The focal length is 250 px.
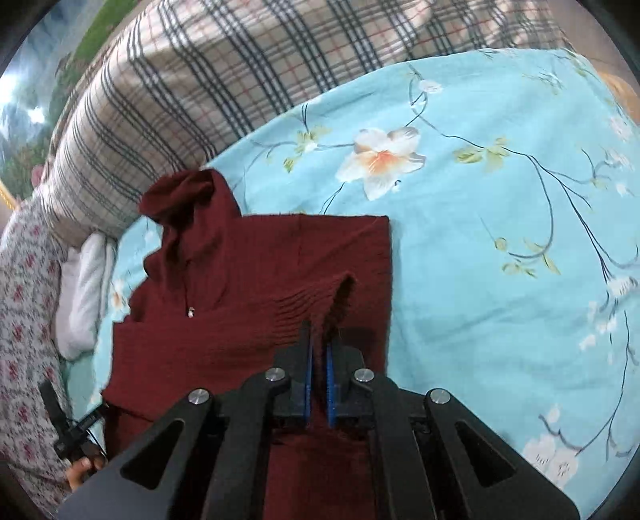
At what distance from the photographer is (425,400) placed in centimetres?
6.4

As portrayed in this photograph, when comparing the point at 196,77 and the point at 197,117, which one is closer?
the point at 196,77

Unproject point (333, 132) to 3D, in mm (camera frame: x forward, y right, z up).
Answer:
(292, 22, 173)

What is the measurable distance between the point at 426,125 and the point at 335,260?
19.0 cm

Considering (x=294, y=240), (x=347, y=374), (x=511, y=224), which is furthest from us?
(x=294, y=240)

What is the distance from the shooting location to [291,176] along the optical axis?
296 mm

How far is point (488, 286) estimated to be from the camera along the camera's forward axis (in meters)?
0.131

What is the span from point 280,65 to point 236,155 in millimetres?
167

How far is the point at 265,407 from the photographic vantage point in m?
0.063

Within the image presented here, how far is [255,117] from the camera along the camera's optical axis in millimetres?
345

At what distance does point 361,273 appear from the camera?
182mm

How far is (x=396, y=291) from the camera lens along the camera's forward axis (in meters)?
0.167

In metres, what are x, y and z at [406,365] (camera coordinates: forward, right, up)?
(0.136, 0.055, -0.063)

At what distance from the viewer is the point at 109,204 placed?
417 millimetres

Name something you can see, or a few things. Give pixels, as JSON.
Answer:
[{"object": "sweater", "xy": [248, 304]}]

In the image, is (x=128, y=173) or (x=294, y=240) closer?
(x=294, y=240)

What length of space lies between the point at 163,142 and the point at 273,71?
236 millimetres

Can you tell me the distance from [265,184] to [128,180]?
352 mm
